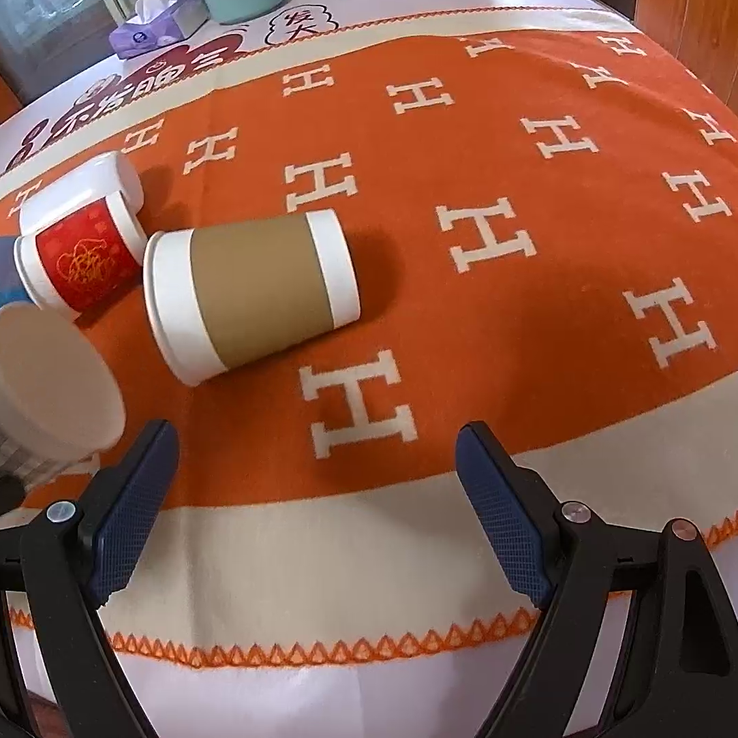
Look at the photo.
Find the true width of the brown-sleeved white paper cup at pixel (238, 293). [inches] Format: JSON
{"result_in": 2.4}
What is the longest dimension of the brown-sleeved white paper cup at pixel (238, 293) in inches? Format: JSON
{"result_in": 3.5}
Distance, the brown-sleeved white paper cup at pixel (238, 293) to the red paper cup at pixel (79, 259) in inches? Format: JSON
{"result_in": 5.0}
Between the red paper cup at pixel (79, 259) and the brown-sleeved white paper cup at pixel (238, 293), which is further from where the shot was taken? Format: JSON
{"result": "red paper cup"}
